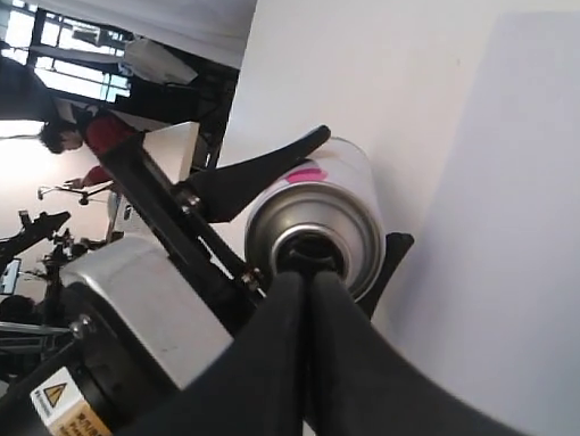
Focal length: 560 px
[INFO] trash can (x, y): not in this picture
[INFO] nearer of the point at column 490, row 359 and the spray can: the spray can
